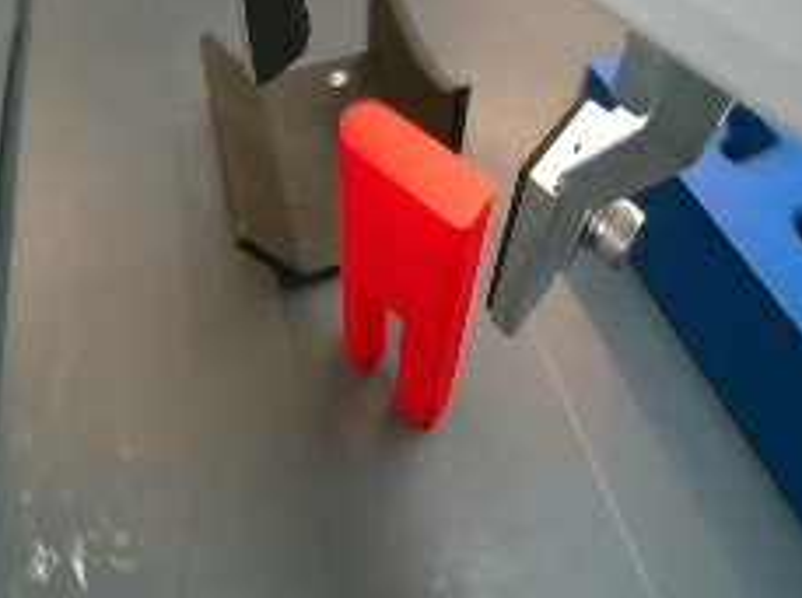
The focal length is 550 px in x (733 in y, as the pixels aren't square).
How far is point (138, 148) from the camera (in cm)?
31.4
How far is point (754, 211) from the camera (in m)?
0.227
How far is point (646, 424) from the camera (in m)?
0.236
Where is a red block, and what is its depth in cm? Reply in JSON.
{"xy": [415, 215], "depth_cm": 16.6}
